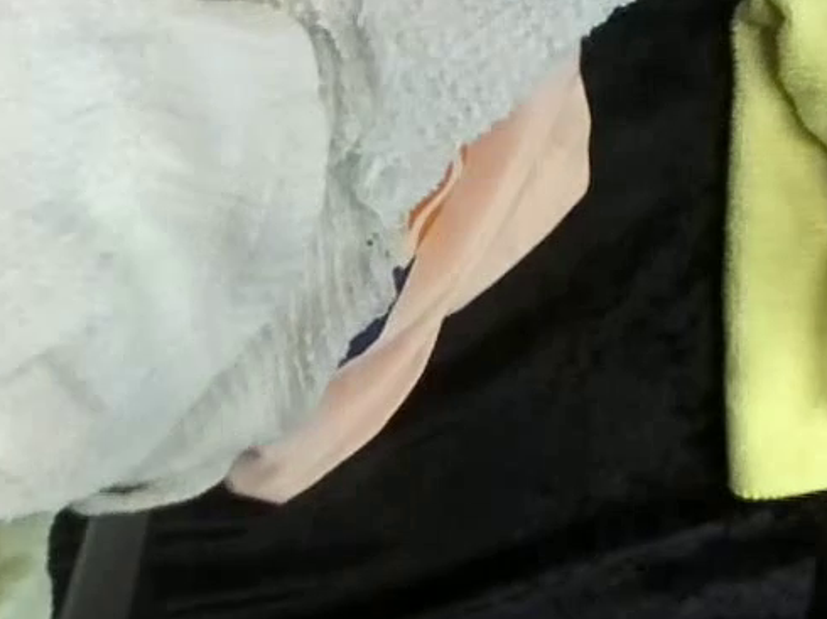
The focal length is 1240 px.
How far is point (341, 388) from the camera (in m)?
0.342
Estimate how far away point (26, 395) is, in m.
0.241
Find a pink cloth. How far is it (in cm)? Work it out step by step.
Position in the image: (513, 184)
Edges: (245, 495), (585, 100)
Apparent span = √((585 - 245)² + (495 - 100)²) = 521 px
Physical span ≈ 15.4 cm
Depth = focal length · physical span / apparent span = 1240 · 15.4 / 521 = 36.7 cm
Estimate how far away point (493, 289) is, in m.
0.379
